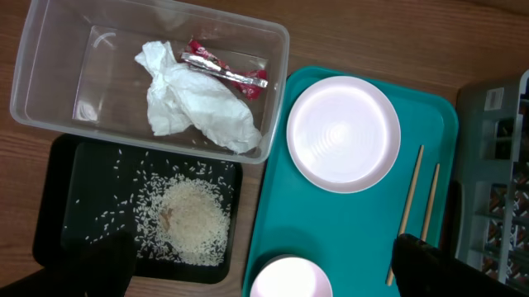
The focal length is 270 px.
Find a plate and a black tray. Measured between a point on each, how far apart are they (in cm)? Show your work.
Plate: at (342, 126), depth ≈ 44.4 cm
Black tray: at (88, 155), depth ≈ 40.8 cm
Difference in the image plane ≈ 40.1 cm
Depth difference = 44.4 − 40.8 = 3.6 cm
Distance = √(difference in the image plane² + depth difference²) = √(40.1² + 3.6²) = 40.3 cm
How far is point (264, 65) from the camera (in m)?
0.44
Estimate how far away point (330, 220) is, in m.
0.44
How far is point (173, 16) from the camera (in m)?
0.36
